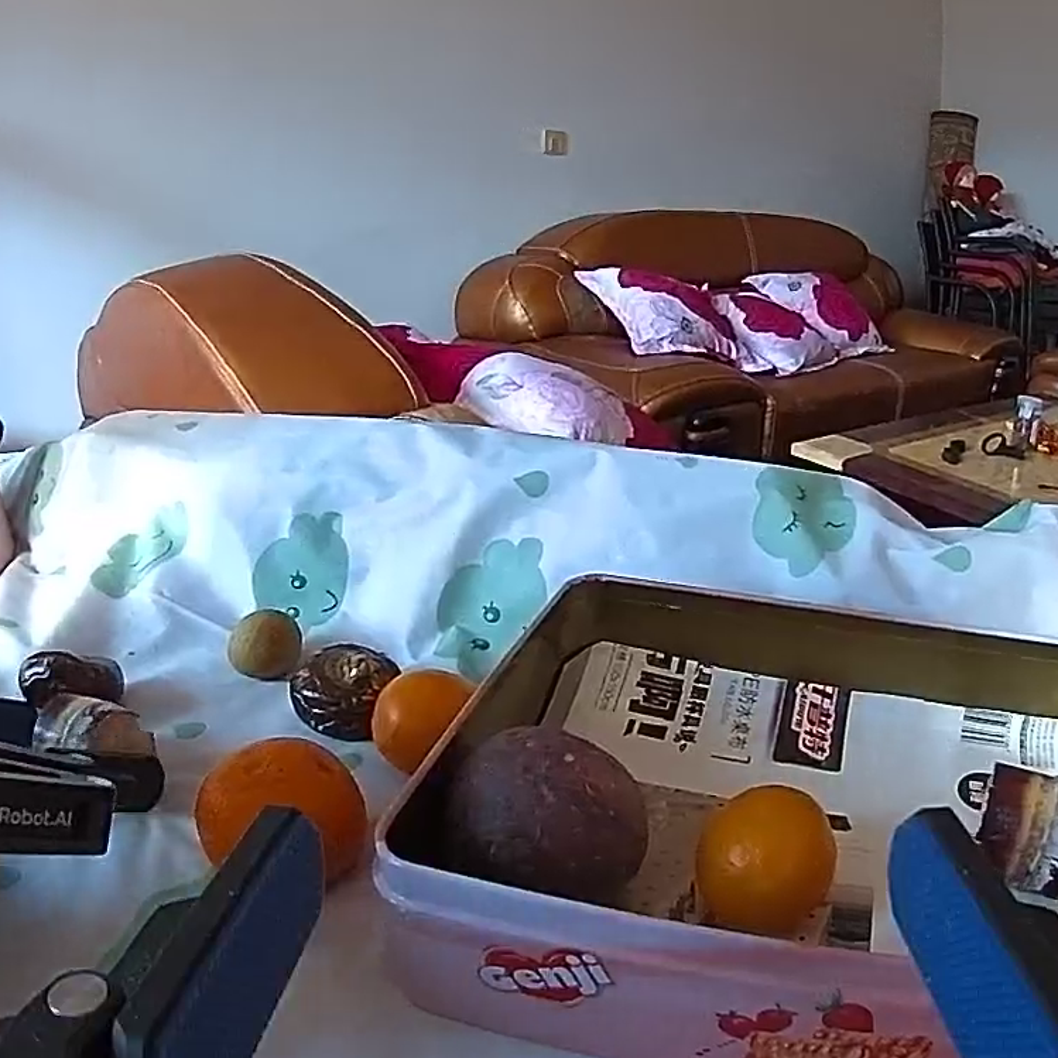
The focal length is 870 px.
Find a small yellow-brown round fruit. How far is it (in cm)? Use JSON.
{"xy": [266, 640], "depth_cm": 31.4}
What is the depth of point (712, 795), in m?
0.265
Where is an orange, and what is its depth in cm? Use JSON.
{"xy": [769, 845], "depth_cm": 20.3}
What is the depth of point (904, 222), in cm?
405.1
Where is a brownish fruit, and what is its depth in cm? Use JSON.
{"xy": [548, 812], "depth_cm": 19.4}
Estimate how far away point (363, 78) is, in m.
2.226
